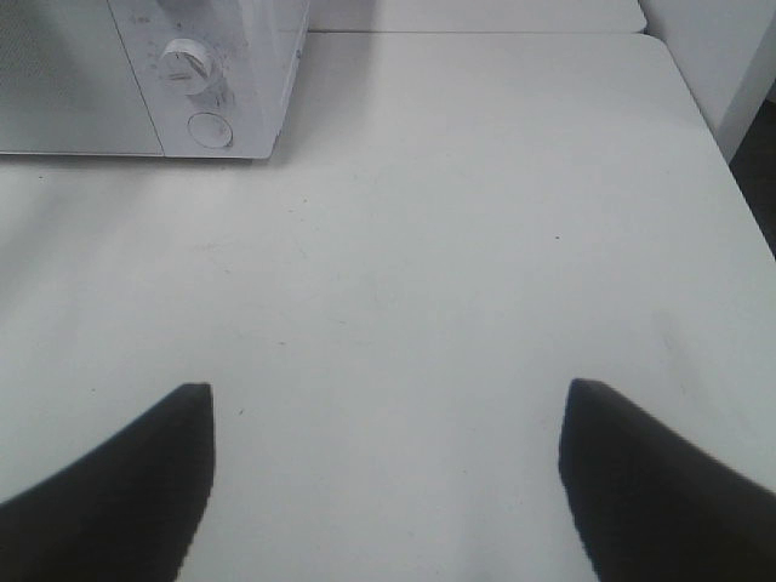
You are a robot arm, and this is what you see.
end effector approach offset of the round button at (209, 127)	41 cm
TCP line-up move for the round button at (209, 127)	left 14 cm / up 0 cm
